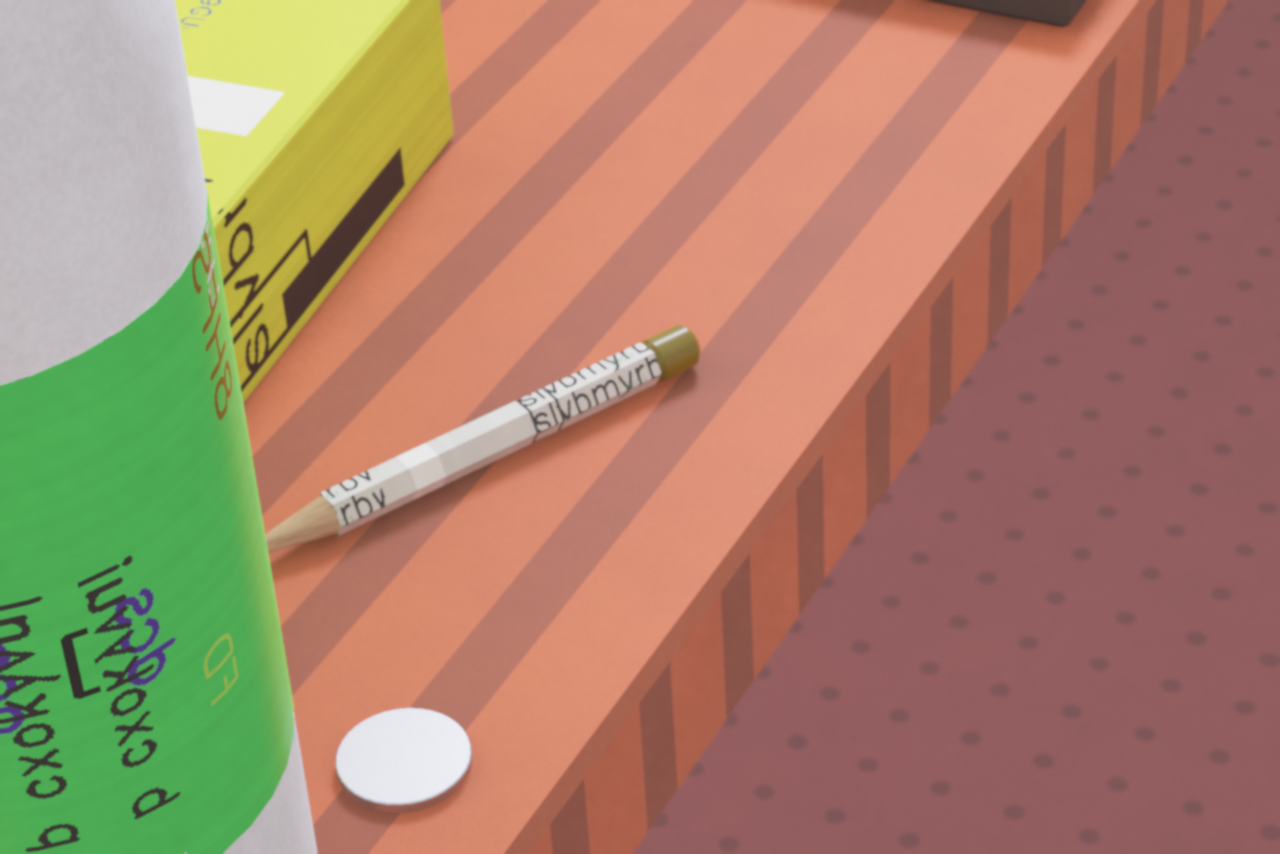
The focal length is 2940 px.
distance camera the spot at pixel (x=111, y=664)
314 millimeters
distance camera the spot at pixel (x=995, y=26)
556 millimeters
distance camera the pencil located at (x=489, y=438)
455 millimeters
distance camera the spot at pixel (x=359, y=112)
494 millimeters
distance camera the spot at pixel (x=66, y=619)
307 millimeters
distance camera the coin located at (x=403, y=760)
405 millimeters
For this image, is the camera closer to the spot at pixel (x=409, y=158) or not, when compared with the spot at pixel (x=1239, y=43)? (yes/no)
yes
